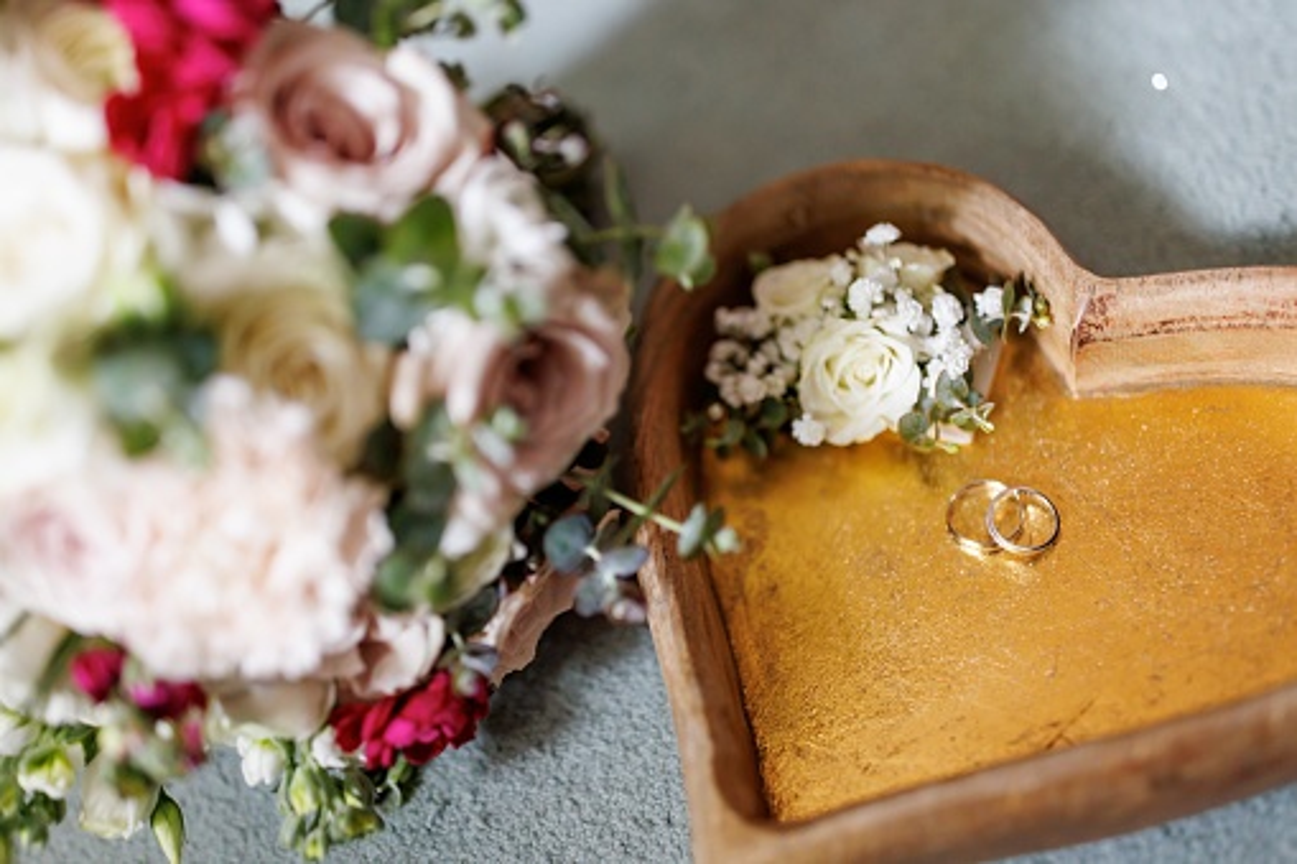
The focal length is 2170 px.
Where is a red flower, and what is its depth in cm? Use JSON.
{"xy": [411, 722], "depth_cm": 55.1}
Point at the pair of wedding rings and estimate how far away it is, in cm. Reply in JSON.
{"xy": [1002, 518], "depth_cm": 62.1}
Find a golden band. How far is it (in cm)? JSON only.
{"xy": [969, 539], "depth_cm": 62.1}
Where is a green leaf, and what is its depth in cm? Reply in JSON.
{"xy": [686, 251], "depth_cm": 51.5}
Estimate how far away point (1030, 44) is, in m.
0.703
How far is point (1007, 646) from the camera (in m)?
0.603
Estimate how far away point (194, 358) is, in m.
0.464
